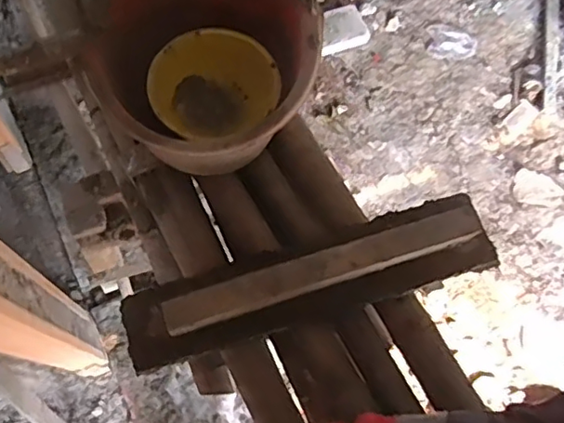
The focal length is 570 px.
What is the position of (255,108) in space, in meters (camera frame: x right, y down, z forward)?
(-0.033, -0.120, 0.671)

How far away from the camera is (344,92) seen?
284.4cm

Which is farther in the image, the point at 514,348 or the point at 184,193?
the point at 514,348

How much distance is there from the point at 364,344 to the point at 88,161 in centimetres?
59.6

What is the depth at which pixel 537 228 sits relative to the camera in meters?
2.76

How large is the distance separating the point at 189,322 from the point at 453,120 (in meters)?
2.43

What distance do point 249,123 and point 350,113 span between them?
2.20 metres

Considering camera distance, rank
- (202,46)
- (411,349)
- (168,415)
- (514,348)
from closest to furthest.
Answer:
1. (202,46)
2. (411,349)
3. (168,415)
4. (514,348)

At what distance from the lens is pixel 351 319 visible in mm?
745

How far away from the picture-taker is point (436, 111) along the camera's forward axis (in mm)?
2866

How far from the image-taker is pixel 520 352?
8.454ft

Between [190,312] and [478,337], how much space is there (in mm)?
2184

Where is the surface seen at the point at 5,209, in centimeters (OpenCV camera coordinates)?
(-124.6, -0.7, 244.3)

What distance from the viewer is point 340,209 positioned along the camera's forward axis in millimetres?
774

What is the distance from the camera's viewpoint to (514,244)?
273.5cm

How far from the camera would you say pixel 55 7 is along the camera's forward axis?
2.918 feet

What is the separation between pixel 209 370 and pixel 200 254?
0.535 feet

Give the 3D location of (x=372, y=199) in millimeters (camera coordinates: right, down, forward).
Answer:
(401, -56, 2724)

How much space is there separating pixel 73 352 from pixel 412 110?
6.492 ft

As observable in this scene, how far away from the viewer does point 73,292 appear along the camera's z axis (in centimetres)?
236.9

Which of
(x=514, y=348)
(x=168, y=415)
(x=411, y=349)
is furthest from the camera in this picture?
(x=514, y=348)

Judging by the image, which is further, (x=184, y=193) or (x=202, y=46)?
(x=184, y=193)

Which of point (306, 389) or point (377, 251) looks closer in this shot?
point (377, 251)
